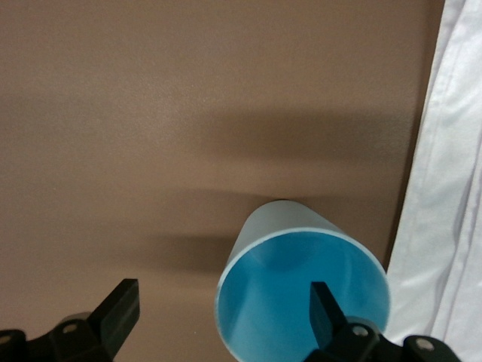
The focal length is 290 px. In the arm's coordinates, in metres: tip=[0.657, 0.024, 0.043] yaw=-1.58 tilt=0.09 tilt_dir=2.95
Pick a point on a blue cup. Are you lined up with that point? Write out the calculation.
Blue cup: at (287, 248)
Where the gripper would land: (225, 294)
Error right in the picture ~ 0.041 m
Error up in the picture ~ 0.008 m
Picture right, in the arm's axes = (cos(yaw), sin(yaw)) = (cos(-1.58), sin(-1.58)) = (-0.009, -1.000)
Picture up, in the arm's axes = (-sin(yaw), cos(yaw)) = (1.000, -0.009)
Move = error right * picture right + error up * picture up = 0.041 * (-0.009, -1.000) + 0.008 * (1.000, -0.009) = (0.008, -0.041) m
Target = tip + move = (0.657, 0.024) + (0.008, -0.041) = (0.665, -0.017) m
Distance to move = sqrt(0.008**2 + (-0.041)**2) = 0.042 m
Lined up (within 0.02 m)? 0.042 >= 0.02, so no
